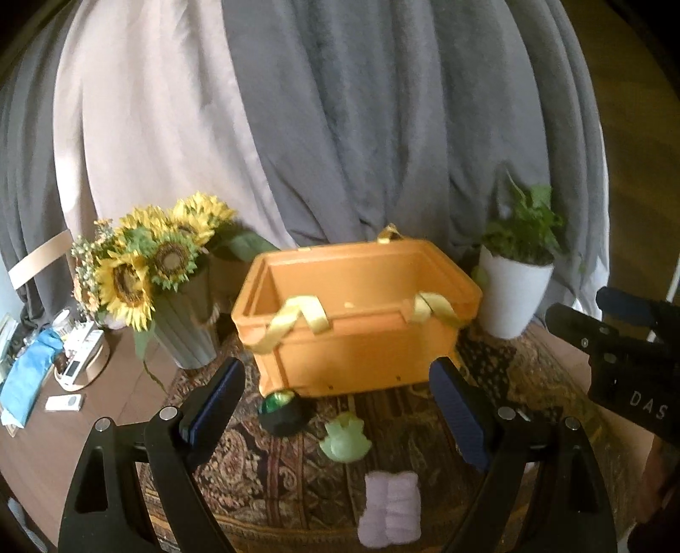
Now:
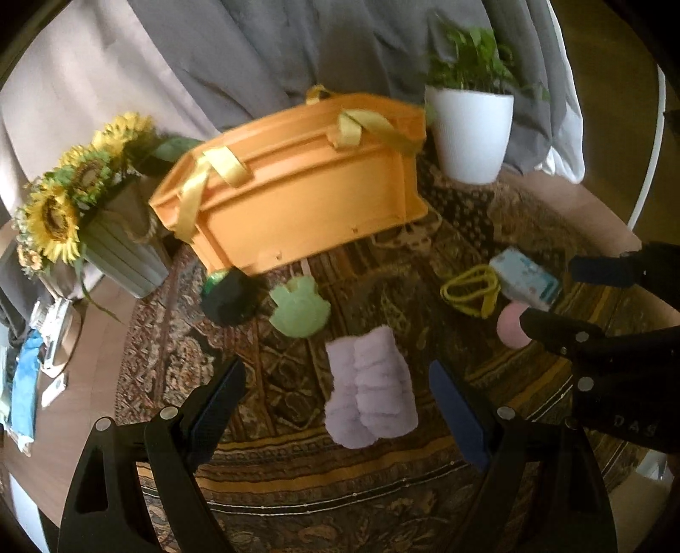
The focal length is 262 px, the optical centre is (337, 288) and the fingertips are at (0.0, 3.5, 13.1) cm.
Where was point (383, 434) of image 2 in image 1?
[396, 541]
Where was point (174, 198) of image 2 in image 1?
[260, 326]
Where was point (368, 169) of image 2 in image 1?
[423, 335]
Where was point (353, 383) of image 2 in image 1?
[384, 508]
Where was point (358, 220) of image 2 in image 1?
[402, 371]
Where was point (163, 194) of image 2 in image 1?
[248, 315]
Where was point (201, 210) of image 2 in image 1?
[280, 342]
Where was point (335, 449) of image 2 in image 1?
[353, 544]
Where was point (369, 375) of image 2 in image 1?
[398, 506]
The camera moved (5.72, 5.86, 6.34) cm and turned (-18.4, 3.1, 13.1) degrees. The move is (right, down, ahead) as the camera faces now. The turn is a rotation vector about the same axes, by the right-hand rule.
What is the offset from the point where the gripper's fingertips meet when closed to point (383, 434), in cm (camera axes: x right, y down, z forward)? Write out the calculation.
Match in image 1: (396, 541)
Lens distortion: too large to triangulate
Depth by eye ~ 14.1 cm
Right of the camera ~ 2.8 cm
Down from the camera ~ 8.9 cm
Offset = (right, down, depth) - fingertips = (2.8, 8.9, 14.1) - (0.0, 3.5, 13.1) = (2.8, 5.4, 1.0) cm
Between the fingers? no
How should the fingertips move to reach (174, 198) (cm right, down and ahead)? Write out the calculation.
Match in image 1: (260, 326)
Lens distortion: too large to triangulate
Depth by eye ~ 20.1 cm
Right of the camera ~ -15.3 cm
Down from the camera ~ -8.5 cm
Offset = (right, down, depth) - fingertips = (-15.3, -8.5, 20.1) - (0.0, 3.5, 13.1) = (-15.3, -12.0, 7.0) cm
Between the fingers? no
